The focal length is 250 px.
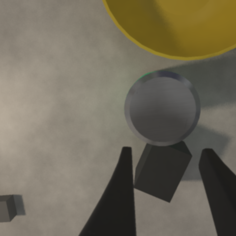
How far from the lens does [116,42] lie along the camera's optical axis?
0.977 ft

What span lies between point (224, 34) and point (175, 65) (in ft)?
0.203

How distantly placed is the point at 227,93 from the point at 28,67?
24.0 centimetres

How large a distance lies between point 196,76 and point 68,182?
0.211 meters

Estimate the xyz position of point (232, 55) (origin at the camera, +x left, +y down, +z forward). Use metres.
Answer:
(-0.131, -0.072, 0.287)

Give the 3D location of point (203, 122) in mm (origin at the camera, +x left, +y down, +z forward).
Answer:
(-103, 6, 303)

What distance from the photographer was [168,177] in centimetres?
26.2

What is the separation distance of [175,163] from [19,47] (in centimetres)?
22.8

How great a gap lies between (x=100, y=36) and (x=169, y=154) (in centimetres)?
15.7

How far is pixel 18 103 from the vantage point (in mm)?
324

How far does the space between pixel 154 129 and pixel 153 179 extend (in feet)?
0.346

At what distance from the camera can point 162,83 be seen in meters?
0.169

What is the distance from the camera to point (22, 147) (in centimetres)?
33.4

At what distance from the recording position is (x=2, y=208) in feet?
1.089

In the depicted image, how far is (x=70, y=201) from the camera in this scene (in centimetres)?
34.0

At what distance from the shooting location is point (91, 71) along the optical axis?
30.7 centimetres

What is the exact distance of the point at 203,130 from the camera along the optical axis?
30.5 centimetres

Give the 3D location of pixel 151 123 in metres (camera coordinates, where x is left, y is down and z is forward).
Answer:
(-0.023, 0.004, 0.175)
